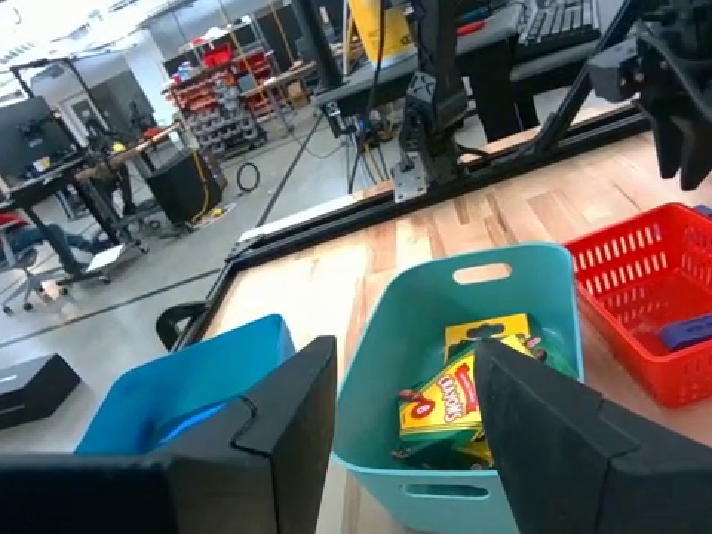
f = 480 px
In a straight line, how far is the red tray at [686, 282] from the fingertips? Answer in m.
0.355 metres
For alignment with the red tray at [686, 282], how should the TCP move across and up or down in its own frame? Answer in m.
right by 0.241 metres, then down by 0.080 metres
